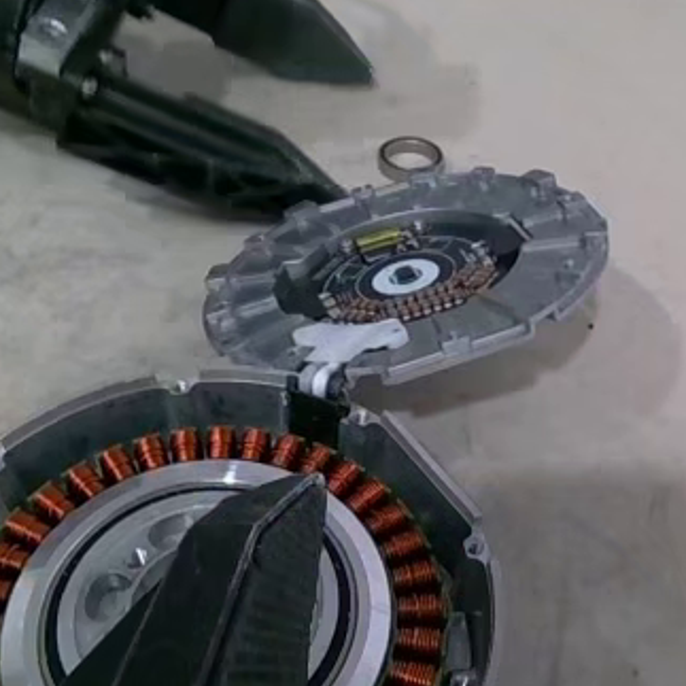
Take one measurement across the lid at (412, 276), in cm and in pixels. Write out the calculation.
Physical span ~ 8.9 cm
Endpoints: (207, 333), (606, 223)
Span in the image = sqrt((606 - 207)**2 + (333 - 223)**2) = 414 px
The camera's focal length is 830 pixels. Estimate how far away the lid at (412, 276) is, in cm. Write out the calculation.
Depth = focal length * physical span / span in the image = 830 * 8.9 / 414 = 17.8 cm
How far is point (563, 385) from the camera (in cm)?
18.9
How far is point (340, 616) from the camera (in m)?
0.125
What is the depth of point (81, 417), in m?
0.139
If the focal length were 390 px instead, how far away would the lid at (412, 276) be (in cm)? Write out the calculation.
Depth = focal length * physical span / span in the image = 390 * 8.9 / 414 = 8.4 cm
